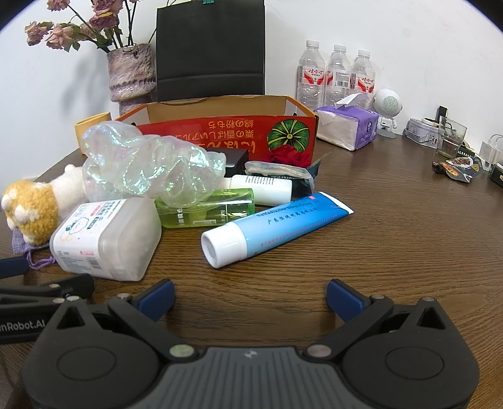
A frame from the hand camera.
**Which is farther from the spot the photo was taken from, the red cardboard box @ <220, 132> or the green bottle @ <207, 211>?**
red cardboard box

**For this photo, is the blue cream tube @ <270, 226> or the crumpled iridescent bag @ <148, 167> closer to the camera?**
crumpled iridescent bag

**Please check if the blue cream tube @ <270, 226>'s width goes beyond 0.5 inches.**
Yep

